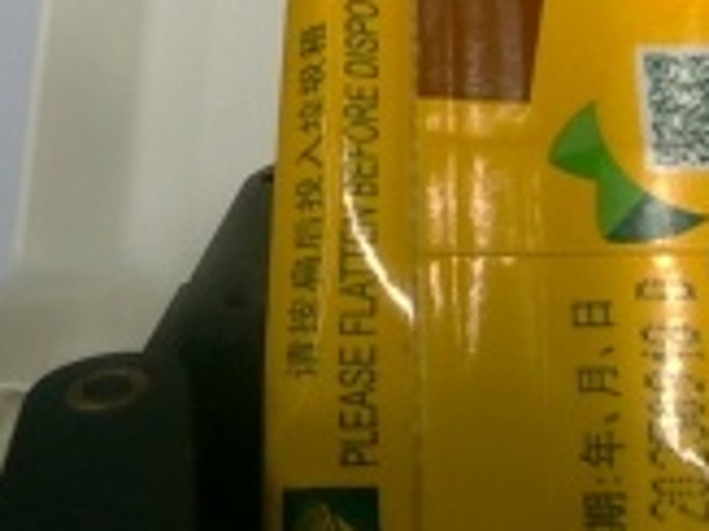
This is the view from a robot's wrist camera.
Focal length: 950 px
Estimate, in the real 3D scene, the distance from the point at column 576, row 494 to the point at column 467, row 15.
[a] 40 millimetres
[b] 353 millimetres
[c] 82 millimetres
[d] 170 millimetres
a
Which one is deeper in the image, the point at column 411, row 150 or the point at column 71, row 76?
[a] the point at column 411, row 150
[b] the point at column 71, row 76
b
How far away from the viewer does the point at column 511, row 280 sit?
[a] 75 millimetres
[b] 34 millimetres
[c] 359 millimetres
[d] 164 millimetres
a
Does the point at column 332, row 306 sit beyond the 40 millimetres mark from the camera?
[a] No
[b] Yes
b
